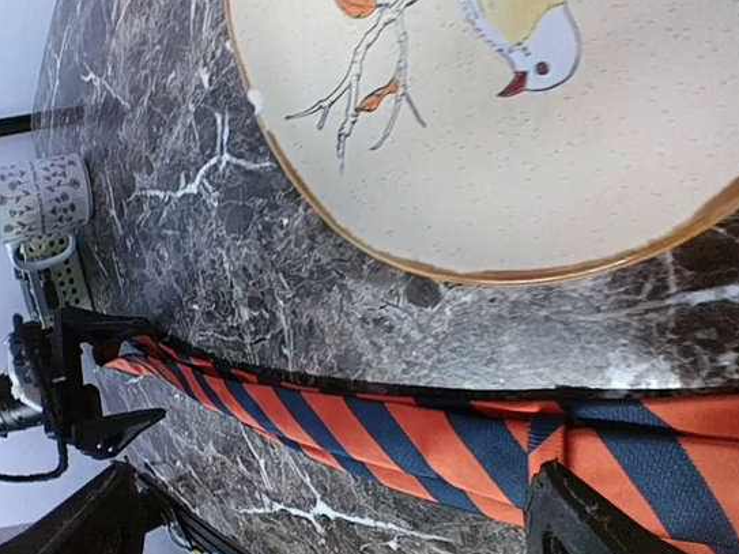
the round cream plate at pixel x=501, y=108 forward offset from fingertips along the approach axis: 0.060 m.
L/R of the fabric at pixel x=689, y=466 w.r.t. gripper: Right.
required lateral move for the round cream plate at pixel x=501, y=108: Right.
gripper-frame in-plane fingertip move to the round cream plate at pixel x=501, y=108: 0.045 m to the right; 0.074 m up.
